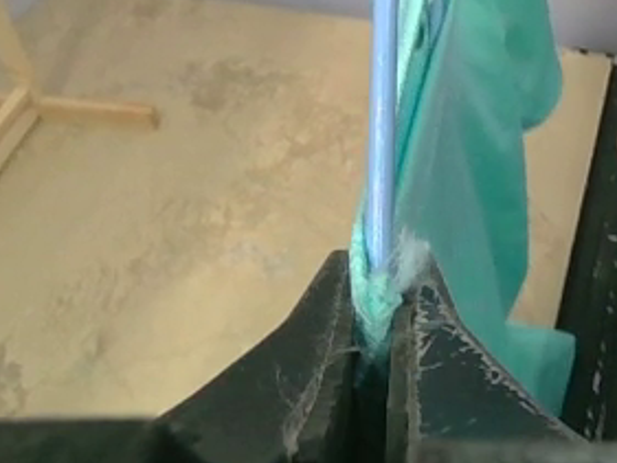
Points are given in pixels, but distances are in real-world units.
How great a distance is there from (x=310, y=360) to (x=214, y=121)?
0.818 m

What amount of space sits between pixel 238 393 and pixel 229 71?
2.911 feet

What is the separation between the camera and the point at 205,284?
76.7cm

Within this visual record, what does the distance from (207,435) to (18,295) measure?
0.751m

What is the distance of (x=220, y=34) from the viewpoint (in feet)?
3.268

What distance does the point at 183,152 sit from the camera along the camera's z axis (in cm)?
87.6

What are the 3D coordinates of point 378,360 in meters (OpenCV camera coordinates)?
(0.009, 0.015, 0.106)

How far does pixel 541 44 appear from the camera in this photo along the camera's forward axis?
0.489 meters

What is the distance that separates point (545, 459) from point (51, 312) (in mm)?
775

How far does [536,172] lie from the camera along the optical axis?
2.613 feet

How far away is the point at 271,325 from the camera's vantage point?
730mm

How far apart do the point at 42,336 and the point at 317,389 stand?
27.78 inches

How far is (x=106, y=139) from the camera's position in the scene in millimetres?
903

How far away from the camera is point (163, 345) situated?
734 mm

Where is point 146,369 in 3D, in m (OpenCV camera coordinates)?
(-0.126, 0.107, 0.721)

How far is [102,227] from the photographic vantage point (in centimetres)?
82.7

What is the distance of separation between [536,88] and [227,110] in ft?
1.539

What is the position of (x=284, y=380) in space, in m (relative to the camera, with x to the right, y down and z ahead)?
(-0.002, 0.015, 0.091)
